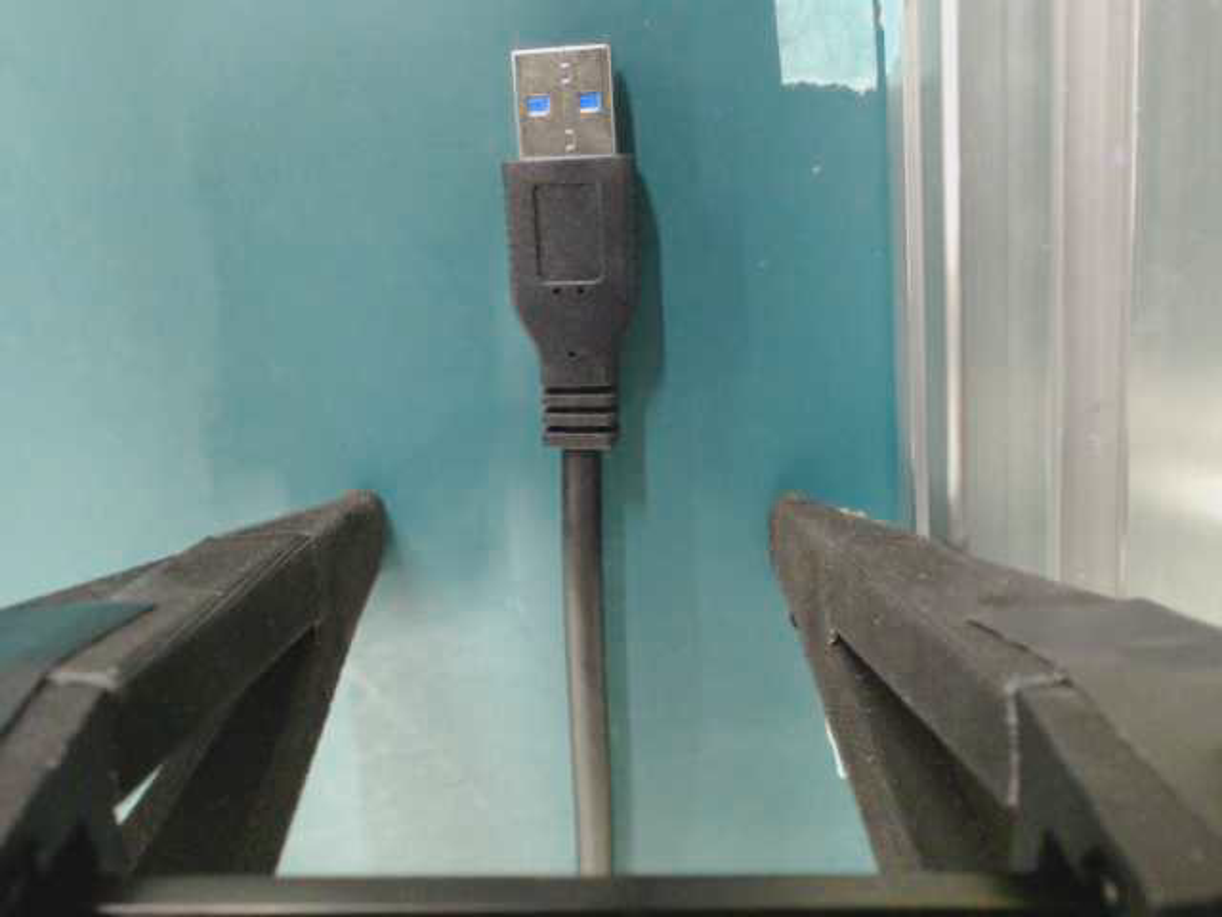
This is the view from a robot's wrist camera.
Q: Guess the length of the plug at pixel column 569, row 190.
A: The physical length of the plug at pixel column 569, row 190 comes to roughly 4.7cm.
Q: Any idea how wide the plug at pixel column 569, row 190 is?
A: Edge to edge, the plug at pixel column 569, row 190 spans 1.5cm.
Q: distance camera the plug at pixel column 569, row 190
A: The estimated depth of the plug at pixel column 569, row 190 from the camera is 14.6cm.
